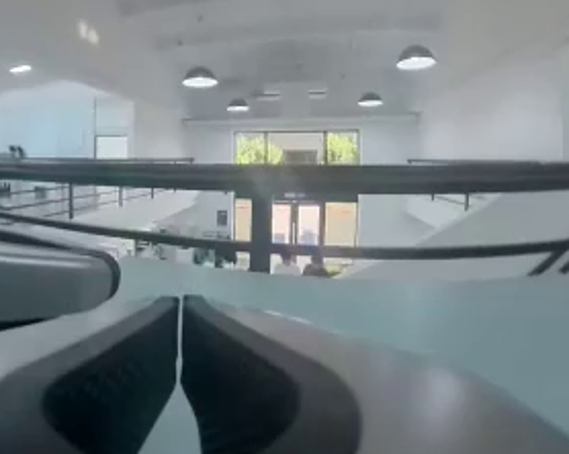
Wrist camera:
| which farther the spot at pixel (95, 43) vs the spot at pixel (265, 287) | The spot at pixel (95, 43) |
| the spot at pixel (74, 41) range from camera | 10.6 ft |
| deeper object, the spot at pixel (260, 385) vs the spot at pixel (463, 232) | The spot at pixel (463, 232) |
| closer one (the spot at pixel (21, 17), the spot at pixel (267, 252)) | The spot at pixel (267, 252) |
